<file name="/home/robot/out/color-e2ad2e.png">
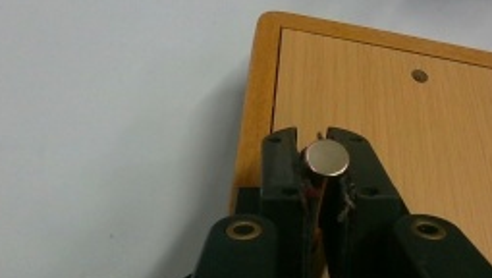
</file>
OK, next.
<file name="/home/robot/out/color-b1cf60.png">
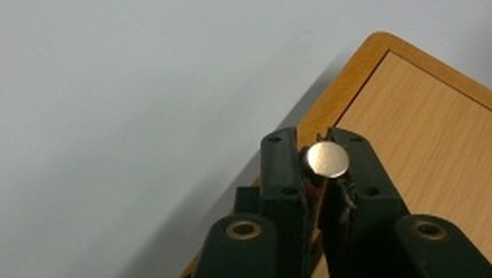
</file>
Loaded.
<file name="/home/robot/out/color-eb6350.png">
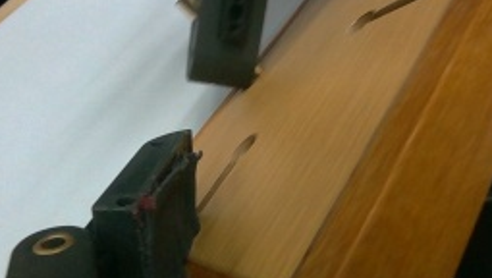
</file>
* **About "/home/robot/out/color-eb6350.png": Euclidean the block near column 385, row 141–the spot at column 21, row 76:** 28 centimetres.
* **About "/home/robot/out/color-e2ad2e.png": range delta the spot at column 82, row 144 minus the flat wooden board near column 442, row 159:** 5 centimetres.
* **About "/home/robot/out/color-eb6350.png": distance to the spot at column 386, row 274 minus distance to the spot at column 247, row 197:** -3 centimetres.
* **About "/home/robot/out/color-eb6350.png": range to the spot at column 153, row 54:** 25 centimetres.
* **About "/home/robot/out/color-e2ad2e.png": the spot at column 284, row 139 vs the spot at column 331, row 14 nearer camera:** The spot at column 284, row 139.
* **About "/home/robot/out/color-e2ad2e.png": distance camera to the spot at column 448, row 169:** 11 centimetres.
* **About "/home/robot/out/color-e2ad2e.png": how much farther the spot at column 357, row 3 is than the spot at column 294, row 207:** 14 centimetres.
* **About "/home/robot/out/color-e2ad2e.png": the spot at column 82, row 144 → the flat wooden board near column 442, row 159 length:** 13 centimetres.
